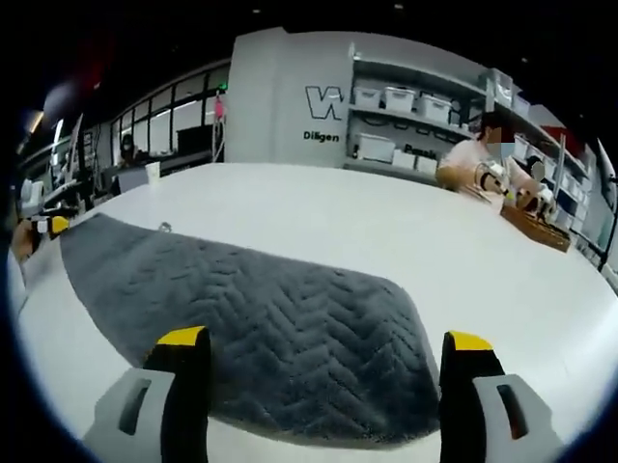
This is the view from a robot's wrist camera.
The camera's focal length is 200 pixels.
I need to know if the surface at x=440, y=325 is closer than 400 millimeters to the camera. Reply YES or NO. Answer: YES
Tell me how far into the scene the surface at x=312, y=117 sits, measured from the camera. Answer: 2300 millimeters
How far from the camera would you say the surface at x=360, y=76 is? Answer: 1902 millimeters
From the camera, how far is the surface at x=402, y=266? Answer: 252 millimeters
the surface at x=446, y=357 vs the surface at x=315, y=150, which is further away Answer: the surface at x=315, y=150
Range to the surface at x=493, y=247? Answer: 332 millimeters
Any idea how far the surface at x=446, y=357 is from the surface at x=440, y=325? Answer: 102 millimeters
